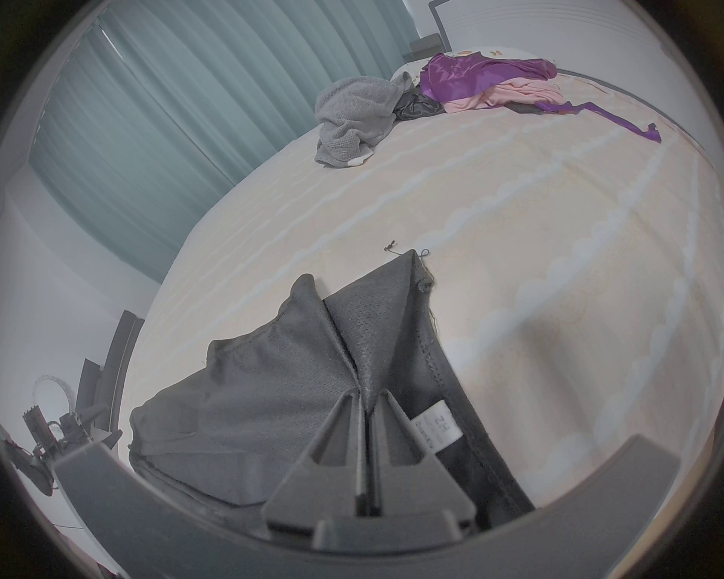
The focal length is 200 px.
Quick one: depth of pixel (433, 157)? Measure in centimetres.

I'd say 19.8 cm.

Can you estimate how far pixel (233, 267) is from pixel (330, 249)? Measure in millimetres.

Estimated: 200 mm.

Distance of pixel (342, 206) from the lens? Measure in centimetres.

Around 21.9 cm.

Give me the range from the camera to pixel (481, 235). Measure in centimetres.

Looks like 12.3 cm.

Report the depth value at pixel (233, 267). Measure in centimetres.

The depth is 28.1 cm.

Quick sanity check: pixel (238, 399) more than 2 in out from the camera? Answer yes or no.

yes

